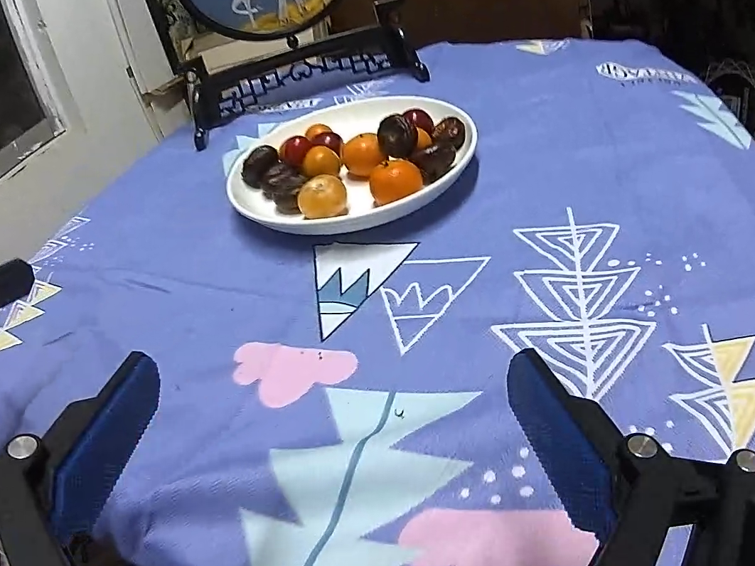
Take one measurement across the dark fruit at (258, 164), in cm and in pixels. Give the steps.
Actual size: about 4.7 cm
Edges: (245, 182), (272, 146)
Apparent size = sqrt((272 - 245)^2 + (182 - 146)^2) = 45 px
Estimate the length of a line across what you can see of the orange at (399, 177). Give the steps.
Actual size: about 4.4 cm
Edges: (370, 188), (419, 170)
Apparent size = sqrt((419 - 370)^2 + (188 - 170)^2) = 52 px
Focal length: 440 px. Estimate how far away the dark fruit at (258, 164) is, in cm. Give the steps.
Depth = focal length * actual size / apparent size = 440 * 4.7 / 45 = 46.0 cm
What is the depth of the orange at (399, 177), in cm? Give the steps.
Depth = focal length * actual size / apparent size = 440 * 4.4 / 52 = 37.2 cm
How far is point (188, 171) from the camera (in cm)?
60.7
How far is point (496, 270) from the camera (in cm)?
29.7
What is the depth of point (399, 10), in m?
0.677
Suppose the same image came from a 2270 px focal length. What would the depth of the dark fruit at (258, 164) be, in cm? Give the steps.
Depth = focal length * actual size / apparent size = 2270 * 4.7 / 45 = 237.1 cm
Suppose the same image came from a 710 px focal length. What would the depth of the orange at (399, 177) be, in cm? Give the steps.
Depth = focal length * actual size / apparent size = 710 * 4.4 / 52 = 60.1 cm
